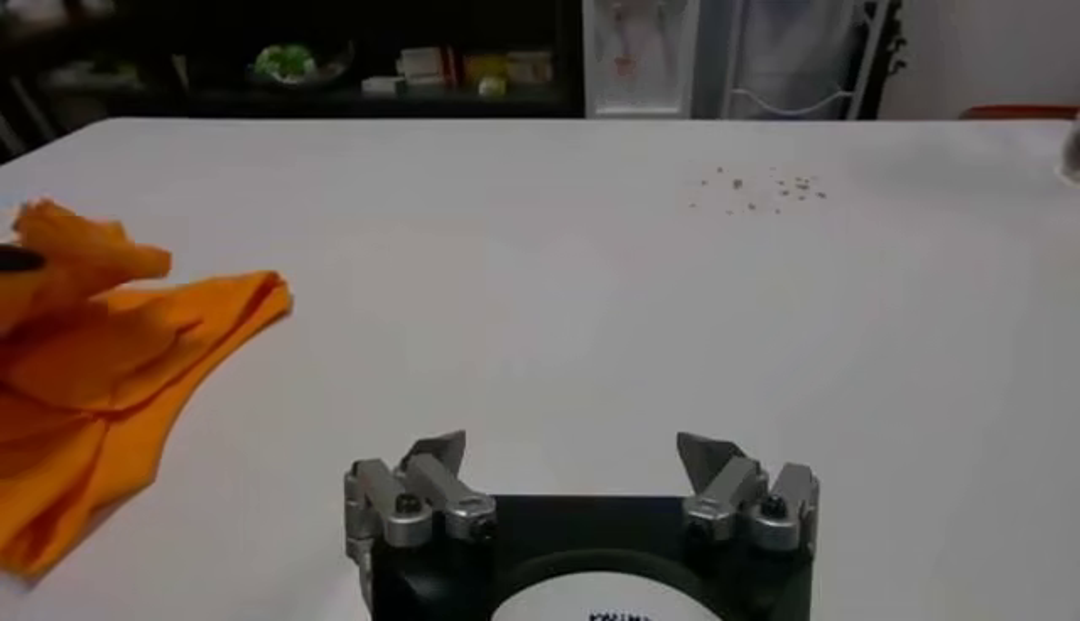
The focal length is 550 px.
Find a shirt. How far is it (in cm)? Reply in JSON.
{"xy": [117, 365], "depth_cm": 35.4}
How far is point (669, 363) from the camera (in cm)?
33.3
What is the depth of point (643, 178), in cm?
51.9
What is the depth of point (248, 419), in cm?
32.3
